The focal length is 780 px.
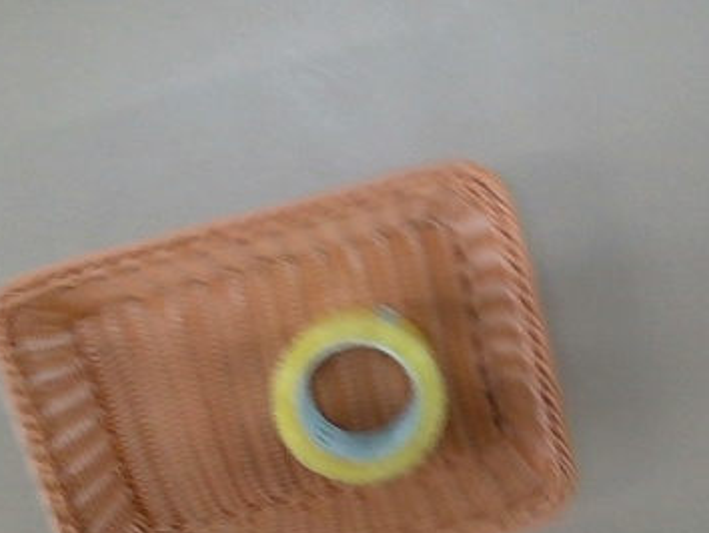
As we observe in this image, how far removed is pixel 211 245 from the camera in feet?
1.589

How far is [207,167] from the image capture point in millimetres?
538

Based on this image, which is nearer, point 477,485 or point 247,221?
point 247,221

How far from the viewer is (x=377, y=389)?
0.553 meters

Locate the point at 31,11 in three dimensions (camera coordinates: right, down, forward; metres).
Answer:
(-0.217, -0.170, 0.529)

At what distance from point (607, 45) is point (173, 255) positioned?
0.315 metres

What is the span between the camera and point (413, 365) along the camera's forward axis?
489 millimetres

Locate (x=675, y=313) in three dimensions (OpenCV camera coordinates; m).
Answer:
(0.225, 0.033, 0.543)

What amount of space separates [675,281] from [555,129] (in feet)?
0.444

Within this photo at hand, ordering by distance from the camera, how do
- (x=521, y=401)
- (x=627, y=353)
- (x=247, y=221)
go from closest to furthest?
1. (x=247, y=221)
2. (x=521, y=401)
3. (x=627, y=353)

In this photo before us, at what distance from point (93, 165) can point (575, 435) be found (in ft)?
1.283

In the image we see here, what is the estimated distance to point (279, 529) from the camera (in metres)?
0.544

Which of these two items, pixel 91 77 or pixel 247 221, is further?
pixel 91 77

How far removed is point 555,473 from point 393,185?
21.2cm

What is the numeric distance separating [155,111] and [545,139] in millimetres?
265

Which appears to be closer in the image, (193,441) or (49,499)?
(49,499)

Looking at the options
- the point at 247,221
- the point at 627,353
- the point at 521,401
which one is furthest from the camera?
the point at 627,353

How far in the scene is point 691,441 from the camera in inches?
21.76

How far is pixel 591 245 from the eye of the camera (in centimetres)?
53.9

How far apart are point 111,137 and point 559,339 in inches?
13.45

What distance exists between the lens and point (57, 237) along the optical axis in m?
0.546

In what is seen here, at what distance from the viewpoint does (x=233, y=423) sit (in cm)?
55.7

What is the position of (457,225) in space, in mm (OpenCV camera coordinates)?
(69, -27, 525)
